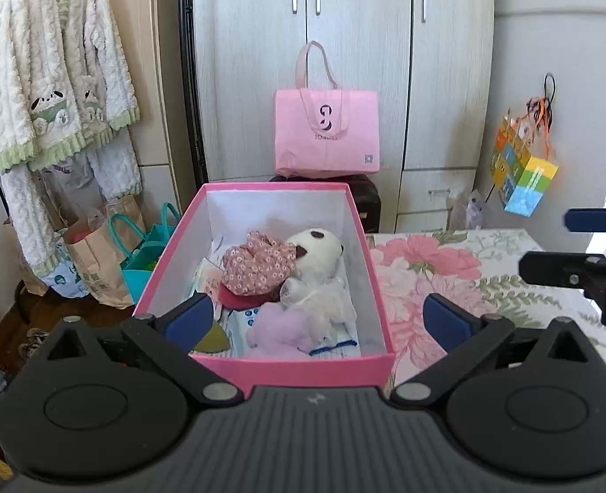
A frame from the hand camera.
> Given 770 mm, is point (381, 113) nearer the camera than that? (yes/no)
no
> How far into the scene is point (156, 22), counting from the camera?
862 mm
> What's the depth to point (566, 131)?
655 mm
> How distant is point (381, 113) from point (462, 209)?
518 mm
